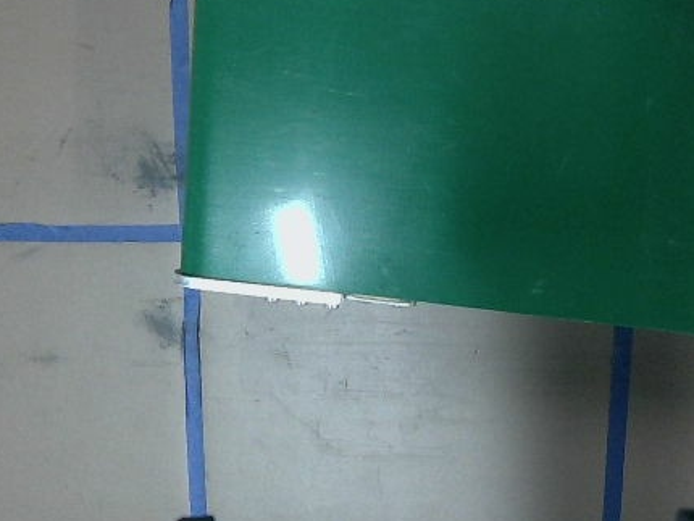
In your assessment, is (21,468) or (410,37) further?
(21,468)

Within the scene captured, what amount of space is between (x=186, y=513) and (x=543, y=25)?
1.140ft

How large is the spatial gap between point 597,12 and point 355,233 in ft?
0.476

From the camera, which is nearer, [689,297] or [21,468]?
[689,297]

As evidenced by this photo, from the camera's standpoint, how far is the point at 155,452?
0.460m

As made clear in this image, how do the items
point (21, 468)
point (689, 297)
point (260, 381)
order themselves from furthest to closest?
point (21, 468), point (260, 381), point (689, 297)

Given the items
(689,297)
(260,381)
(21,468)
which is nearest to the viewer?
(689,297)

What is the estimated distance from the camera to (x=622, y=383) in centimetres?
41.1

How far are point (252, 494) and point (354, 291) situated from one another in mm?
175

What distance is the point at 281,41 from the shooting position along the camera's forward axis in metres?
0.341

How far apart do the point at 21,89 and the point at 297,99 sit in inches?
7.36

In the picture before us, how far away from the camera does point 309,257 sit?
353mm

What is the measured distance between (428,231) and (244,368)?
0.159 metres

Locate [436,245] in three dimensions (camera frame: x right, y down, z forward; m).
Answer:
(0.042, -0.007, 0.345)

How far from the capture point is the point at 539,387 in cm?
41.9

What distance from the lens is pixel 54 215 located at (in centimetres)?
44.4

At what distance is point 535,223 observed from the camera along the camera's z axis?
13.29 inches

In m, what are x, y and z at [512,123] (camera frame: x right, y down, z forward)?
(0.075, -0.062, 0.333)

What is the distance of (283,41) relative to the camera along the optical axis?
0.341 meters

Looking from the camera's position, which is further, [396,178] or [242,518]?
[242,518]

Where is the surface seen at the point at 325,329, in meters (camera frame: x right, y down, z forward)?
(-0.012, 0.040, 0.432)

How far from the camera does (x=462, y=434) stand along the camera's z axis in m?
0.430

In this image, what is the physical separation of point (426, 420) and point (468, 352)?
48mm
